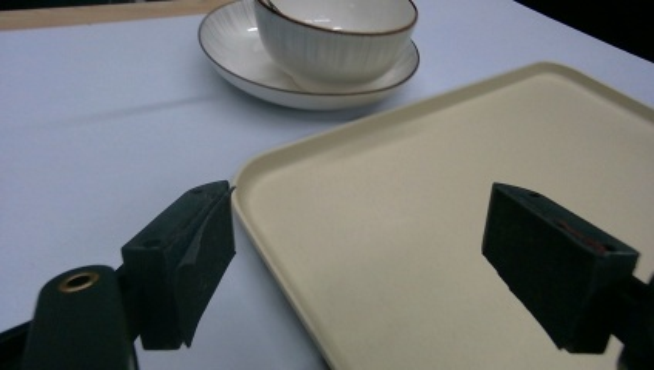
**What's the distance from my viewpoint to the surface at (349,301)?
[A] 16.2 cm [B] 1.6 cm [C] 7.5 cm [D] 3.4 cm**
A

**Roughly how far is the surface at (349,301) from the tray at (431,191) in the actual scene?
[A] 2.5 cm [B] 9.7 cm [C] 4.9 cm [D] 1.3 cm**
B

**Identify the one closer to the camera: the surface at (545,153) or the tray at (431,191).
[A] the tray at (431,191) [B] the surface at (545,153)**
A

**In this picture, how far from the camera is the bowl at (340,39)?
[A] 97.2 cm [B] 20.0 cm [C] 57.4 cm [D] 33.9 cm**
B

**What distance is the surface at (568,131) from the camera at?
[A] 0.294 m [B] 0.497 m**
A

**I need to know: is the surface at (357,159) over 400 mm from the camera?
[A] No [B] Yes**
A

